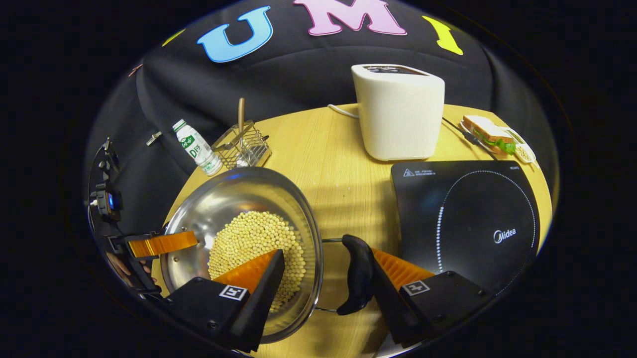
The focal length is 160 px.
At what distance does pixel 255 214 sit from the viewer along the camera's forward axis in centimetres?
21.7

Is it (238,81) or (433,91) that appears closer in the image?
(433,91)

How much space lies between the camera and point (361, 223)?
0.668ft

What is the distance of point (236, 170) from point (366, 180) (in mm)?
199

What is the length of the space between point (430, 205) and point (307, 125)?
1.287ft

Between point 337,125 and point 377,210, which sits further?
point 337,125

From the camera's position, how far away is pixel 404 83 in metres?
0.14

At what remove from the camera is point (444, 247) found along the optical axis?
0.10 metres

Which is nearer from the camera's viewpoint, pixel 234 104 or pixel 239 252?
pixel 239 252

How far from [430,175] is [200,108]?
86.8cm

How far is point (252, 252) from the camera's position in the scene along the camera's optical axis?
18.2 centimetres

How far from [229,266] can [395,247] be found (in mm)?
225

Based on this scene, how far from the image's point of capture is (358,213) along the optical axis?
21.5cm

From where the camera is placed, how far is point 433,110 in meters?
0.16

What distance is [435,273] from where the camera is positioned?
0.303 ft

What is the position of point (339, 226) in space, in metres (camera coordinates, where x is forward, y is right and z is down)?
(0.209, 0.026, 0.065)

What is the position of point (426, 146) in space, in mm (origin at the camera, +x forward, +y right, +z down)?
(210, 172, -68)

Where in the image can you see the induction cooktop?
(468, 219)
